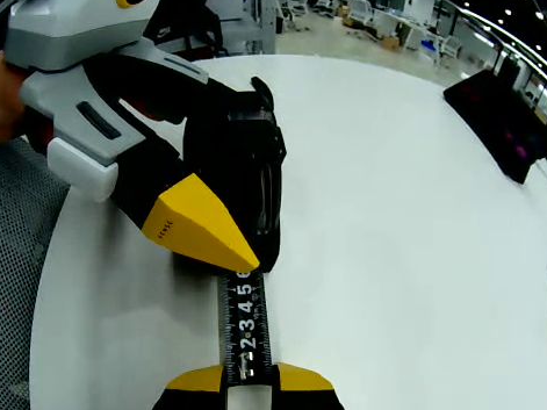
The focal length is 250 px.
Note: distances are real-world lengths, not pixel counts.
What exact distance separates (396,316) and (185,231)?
0.140m

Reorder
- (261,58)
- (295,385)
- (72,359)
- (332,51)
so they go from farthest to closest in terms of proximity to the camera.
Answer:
(332,51)
(261,58)
(72,359)
(295,385)

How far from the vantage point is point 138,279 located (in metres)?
0.143

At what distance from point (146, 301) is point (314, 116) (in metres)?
0.235

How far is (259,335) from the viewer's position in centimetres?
10.4

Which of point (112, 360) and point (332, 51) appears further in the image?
point (332, 51)

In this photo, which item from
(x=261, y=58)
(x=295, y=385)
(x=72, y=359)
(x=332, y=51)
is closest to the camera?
(x=295, y=385)

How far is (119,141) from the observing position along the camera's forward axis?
0.086 metres

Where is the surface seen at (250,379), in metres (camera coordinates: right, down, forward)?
(-0.009, 0.079, 0.091)

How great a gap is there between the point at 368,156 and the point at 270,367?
0.199m

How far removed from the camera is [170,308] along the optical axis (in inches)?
5.26

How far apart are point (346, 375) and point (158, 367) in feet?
0.371

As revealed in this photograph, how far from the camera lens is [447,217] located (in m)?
0.189

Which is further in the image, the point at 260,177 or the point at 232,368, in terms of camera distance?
the point at 260,177

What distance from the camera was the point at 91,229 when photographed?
16.5 centimetres

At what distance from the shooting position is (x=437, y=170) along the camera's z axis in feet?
0.743

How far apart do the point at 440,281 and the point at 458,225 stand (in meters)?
0.069

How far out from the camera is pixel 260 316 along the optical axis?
10.9cm

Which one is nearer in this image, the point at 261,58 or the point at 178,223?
the point at 178,223

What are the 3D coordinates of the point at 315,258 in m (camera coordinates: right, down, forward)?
(0.028, 0.035, 0.159)

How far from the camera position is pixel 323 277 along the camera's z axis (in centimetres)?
15.1

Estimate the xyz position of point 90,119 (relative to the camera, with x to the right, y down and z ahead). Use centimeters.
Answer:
(-7.8, -4.2, 8.1)

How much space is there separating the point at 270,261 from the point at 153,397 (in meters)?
0.109
